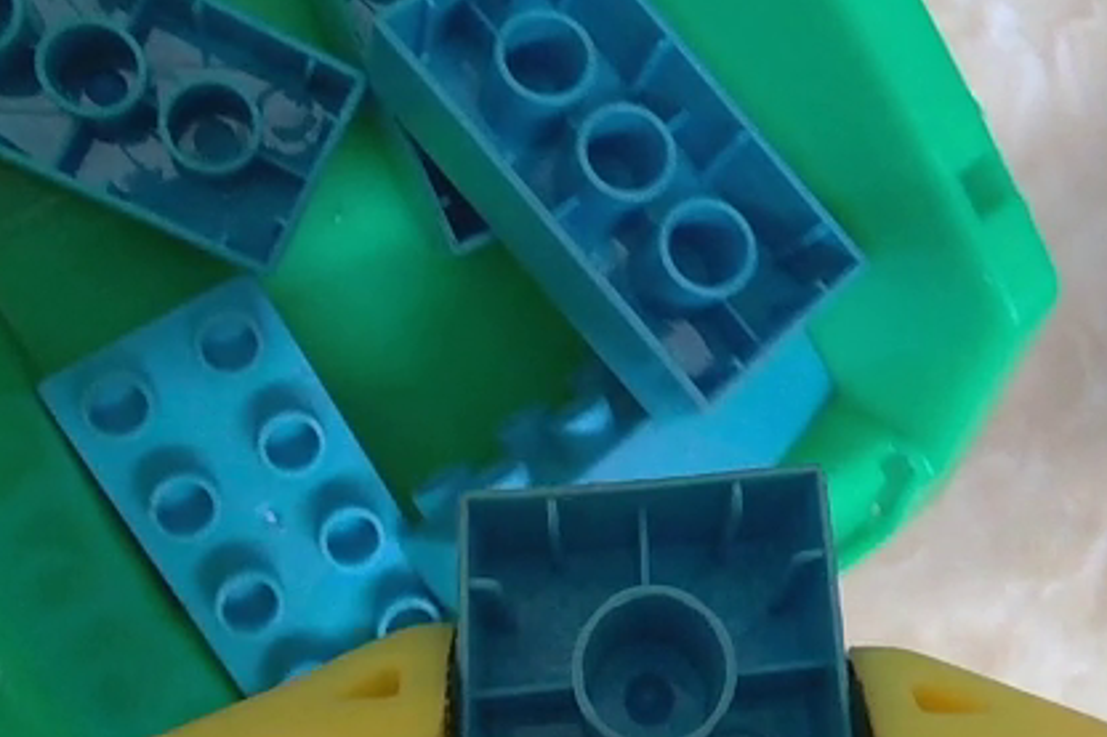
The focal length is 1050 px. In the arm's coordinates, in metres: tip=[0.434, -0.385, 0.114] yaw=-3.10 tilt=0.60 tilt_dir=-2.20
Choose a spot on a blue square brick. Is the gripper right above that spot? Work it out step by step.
Blue square brick: at (647, 655)
Where the gripper would land: (664, 699)
Offset right in the image ≈ -0.006 m
Offset up in the image ≈ 0.007 m
Image right, in the arm's axes = (cos(yaw), sin(yaw)) = (cos(-3.10), sin(-3.10)) = (-0.999, -0.042)
Image up, in the arm's axes = (-sin(yaw), cos(yaw)) = (0.042, -0.999)
Move = offset right × image right + offset up × image up = -0.006 × (-0.999, -0.042) + 0.007 × (0.042, -0.999) = (0.006, -0.007) m
Target = tip + move = (0.434, -0.385) + (0.006, -0.007) = (0.440, -0.392) m
Distance to move = √(0.006² + (-0.007)²) = 0.009 m
Lined up (within 0.02 m)? 0.009 < 0.02, so yes
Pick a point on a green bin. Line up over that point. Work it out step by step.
Green bin: at (887, 67)
Where the gripper would land: (664, 699)
Offset right in the image ≈ 0.032 m
Offset up in the image ≈ 0.063 m
Image right, in the arm's axes = (cos(yaw), sin(yaw)) = (cos(-3.10), sin(-3.10)) = (-0.999, -0.042)
Image up, in the arm's axes = (-sin(yaw), cos(yaw)) = (0.042, -0.999)
Move = offset right × image right + offset up × image up = 0.032 × (-0.999, -0.042) + 0.063 × (0.042, -0.999) = (-0.029, -0.064) m
Target = tip + move = (0.434, -0.385) + (-0.029, -0.064) = (0.405, -0.449) m
Distance to move = √((-0.029)² + (-0.064)²) = 0.070 m
Already lined up (within 0.02 m)? 0.070 ≥ 0.02, so no
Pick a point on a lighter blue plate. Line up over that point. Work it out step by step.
Lighter blue plate: at (248, 469)
Where the gripper would land: (664, 699)
Offset right in the image ≈ -0.034 m
Offset up in the image ≈ 0.013 m
Image right, in the arm's axes = (cos(yaw), sin(yaw)) = (cos(-3.10), sin(-3.10)) = (-0.999, -0.042)
Image up, in the arm's axes = (-sin(yaw), cos(yaw)) = (0.042, -0.999)
Move = offset right × image right + offset up × image up = -0.034 × (-0.999, -0.042) + 0.013 × (0.042, -0.999) = (0.035, -0.012) m
Target = tip + move = (0.434, -0.385) + (0.035, -0.012) = (0.469, -0.397) m
Distance to move = √(0.035² + (-0.012)²) = 0.037 m
Already lined up (within 0.02 m)? 0.037 ≥ 0.02, so no
